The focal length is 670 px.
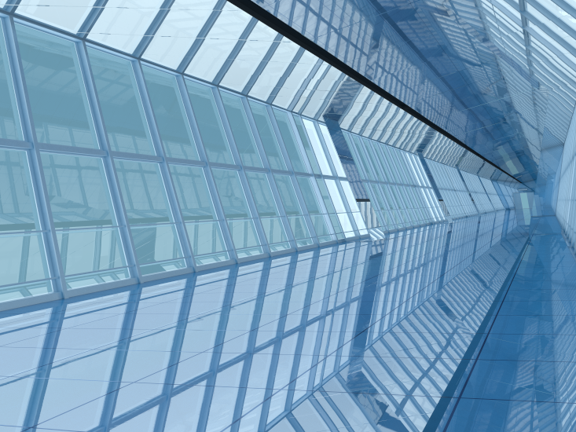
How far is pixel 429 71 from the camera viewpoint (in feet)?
47.2

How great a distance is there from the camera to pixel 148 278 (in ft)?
40.4

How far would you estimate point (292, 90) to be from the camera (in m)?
17.0

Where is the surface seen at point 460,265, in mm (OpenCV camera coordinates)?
(2910, 745, 12294)

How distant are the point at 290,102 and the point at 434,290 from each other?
12263mm

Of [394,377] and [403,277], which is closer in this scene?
[394,377]

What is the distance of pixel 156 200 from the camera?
1546 inches

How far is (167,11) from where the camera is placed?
8.90 metres

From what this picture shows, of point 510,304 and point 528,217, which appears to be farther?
point 528,217

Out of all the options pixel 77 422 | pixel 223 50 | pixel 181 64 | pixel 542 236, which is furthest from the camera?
pixel 542 236

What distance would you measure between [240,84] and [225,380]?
1308cm

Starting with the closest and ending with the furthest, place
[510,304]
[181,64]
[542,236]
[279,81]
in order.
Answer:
[510,304] < [181,64] < [279,81] < [542,236]

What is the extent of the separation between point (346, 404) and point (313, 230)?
17.5 meters

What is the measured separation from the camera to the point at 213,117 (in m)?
39.8

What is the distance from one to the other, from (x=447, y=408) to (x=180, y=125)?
122ft

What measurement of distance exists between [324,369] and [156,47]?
8.96 m

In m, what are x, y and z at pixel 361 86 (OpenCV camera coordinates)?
(1.63, -2.76, 14.52)

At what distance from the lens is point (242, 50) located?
11589 mm

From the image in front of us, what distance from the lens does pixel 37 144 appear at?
10361mm

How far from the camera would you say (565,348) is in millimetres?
5151

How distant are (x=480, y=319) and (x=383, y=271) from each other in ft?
17.4

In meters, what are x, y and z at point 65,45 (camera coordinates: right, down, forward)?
(-15.76, -11.56, 45.27)

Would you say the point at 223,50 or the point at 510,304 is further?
the point at 223,50
